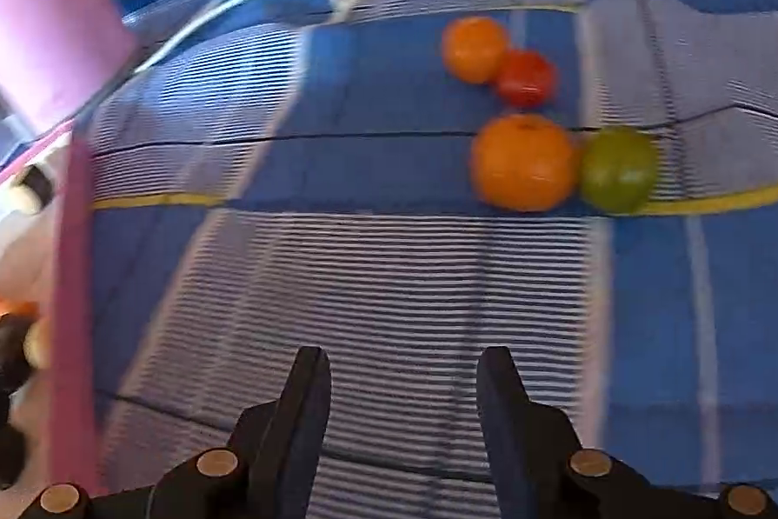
Question: If the large orange @ (522,155) is the reference, is the pink kettle closer to the camera or farther away?
Answer: Farther

Question: Would a finger opening of 0.8 inches be wide enough for the large orange @ (522,155)? (yes/no)
Answer: No

Question: If the pink kettle stays put, which way does the large orange @ (522,155) go to reach it, right or left?
Answer: Left

Question: Looking at the picture, would you say the green fruit @ (619,174) is left or right of the smaller orange @ (474,41)?
Answer: Right

Question: If the red tomato @ (527,76) marks the destination, how far should the smaller orange @ (474,41) travel left/right, up/down and forward/back as the camera sees it?
Answer: 0.9 inches right, 0.9 inches down and 0.7 inches back

Question: Does sliding the pink kettle across to the green fruit @ (619,174) bring it closer to the camera or take it farther from the camera?
Answer: Closer

